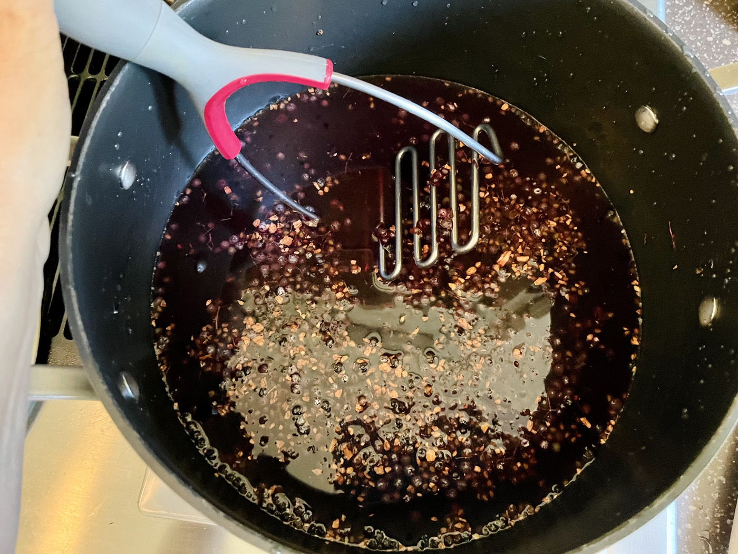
1. Tell me how far into the scene the metal masher wire sits, measured from the camera.
roughly 29.7 centimeters
2. What's the depth to the dark elderberry liquid?
roughly 29.2 centimeters
3. how far away is the spot at (508, 470) from the camera in this shot
roughly 27.9 centimeters
4. is the spot at (449, 309) more distant from the lens than the spot at (15, 324)
yes
5. Tell me the distance from the viewpoint to the spot at (467, 82).
roughly 31.9 centimeters
